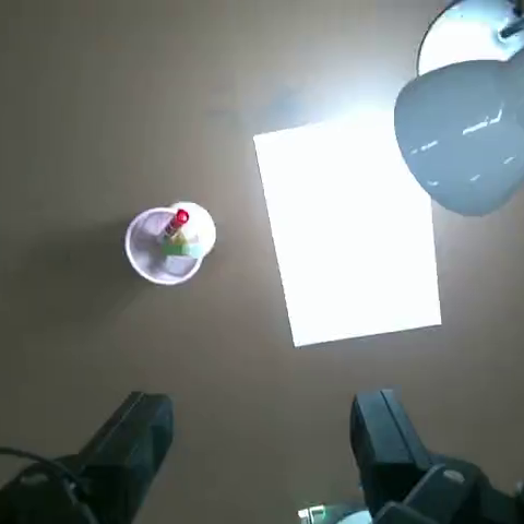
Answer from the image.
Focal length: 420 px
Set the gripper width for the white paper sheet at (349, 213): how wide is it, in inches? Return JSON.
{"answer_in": 8}

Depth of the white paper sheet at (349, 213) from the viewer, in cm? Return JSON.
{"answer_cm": 56}

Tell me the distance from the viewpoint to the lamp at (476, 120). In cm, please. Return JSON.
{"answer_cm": 25}

